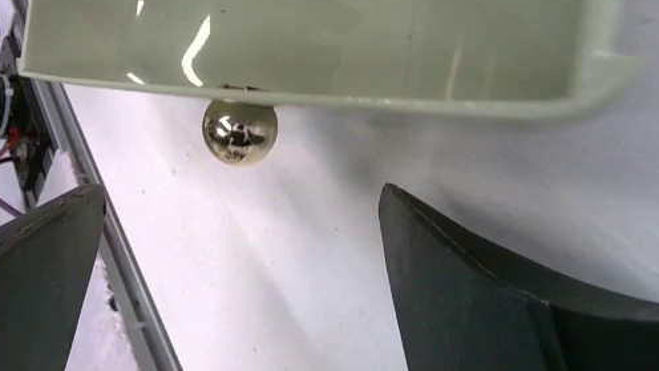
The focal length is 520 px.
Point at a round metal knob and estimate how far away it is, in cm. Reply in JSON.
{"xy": [241, 130], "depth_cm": 15.1}
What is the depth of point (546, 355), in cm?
6.3
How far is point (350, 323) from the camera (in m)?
0.193
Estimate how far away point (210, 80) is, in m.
0.234
